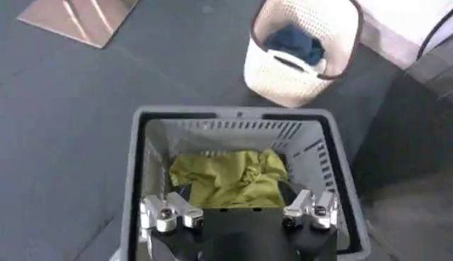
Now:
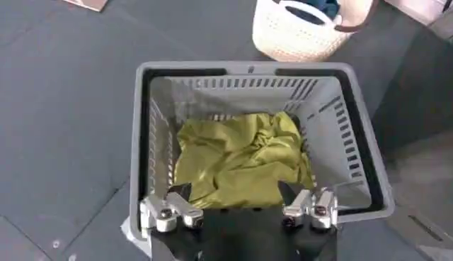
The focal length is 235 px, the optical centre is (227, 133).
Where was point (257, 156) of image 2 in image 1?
[245, 192]
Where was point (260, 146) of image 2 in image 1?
[248, 182]
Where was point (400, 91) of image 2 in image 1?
[380, 131]
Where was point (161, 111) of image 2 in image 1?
[154, 148]
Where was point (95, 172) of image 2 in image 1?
[88, 204]
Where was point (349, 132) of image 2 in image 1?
[330, 174]
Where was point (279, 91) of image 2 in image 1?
[266, 133]
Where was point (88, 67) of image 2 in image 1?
[88, 101]
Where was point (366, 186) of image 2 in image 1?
[344, 225]
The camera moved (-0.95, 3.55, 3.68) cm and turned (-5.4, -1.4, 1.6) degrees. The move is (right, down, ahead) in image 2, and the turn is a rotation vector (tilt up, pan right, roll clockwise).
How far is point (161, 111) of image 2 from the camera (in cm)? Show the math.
Match in image 1: (154, 148)
Lens distortion: small
With the camera's turn undone = (154, 148) rotated by (5.4, 1.4, -1.6) degrees = (161, 128)
Shift in y = 128 - 111 = 17 px
Pixels from centre = 128 - 133 = -5 px
Depth = (focal length * move down - pixels from centre * move ahead) / shift = (235 * 3.55 - (-5) * 3.68) / 17 = (834.25 - (-18.4)) / 17 = 852.65 / 17 = 50.2 cm
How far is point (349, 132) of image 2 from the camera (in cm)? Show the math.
Match in image 1: (330, 174)
Lens distortion: small
With the camera's turn undone = (330, 174) rotated by (5.4, 1.4, -1.6) degrees = (337, 149)
Shift in y = 149 - 132 = 17 px
Pixels from centre = 149 - 133 = 16 px
Depth = (focal length * move down - pixels from centre * move ahead) / shift = (235 * 3.55 - 16 * 3.68) / 17 = (834.25 - 58.88) / 17 = 775.37 / 17 = 45.6 cm
